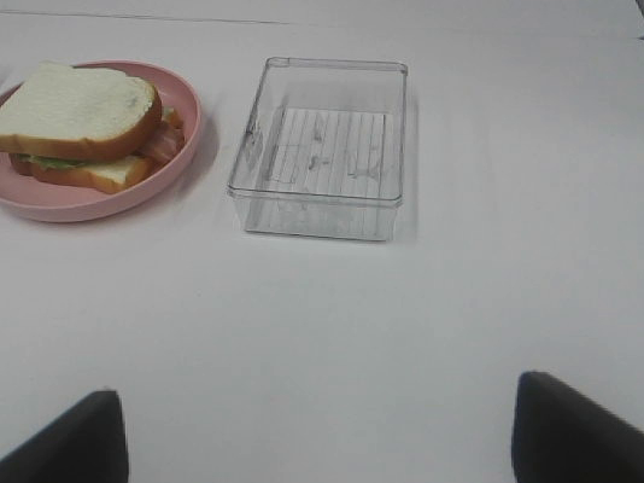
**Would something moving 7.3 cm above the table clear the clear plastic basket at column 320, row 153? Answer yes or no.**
yes

